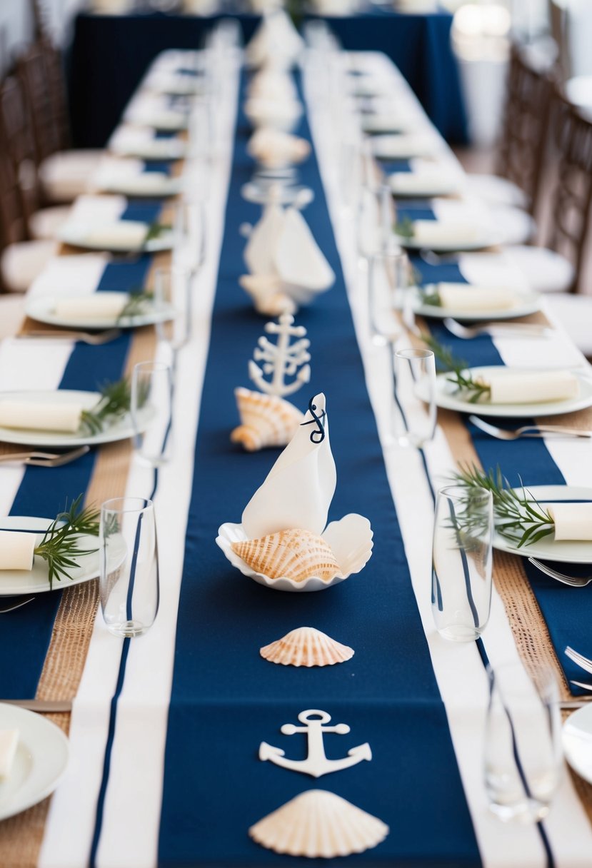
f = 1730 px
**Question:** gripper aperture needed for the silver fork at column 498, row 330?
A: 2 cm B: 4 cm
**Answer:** A: 2 cm

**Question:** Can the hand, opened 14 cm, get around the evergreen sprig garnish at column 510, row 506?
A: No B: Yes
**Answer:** B: Yes

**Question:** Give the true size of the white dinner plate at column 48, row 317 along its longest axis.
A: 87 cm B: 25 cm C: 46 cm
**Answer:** B: 25 cm

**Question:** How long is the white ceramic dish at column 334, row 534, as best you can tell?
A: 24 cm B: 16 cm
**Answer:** B: 16 cm

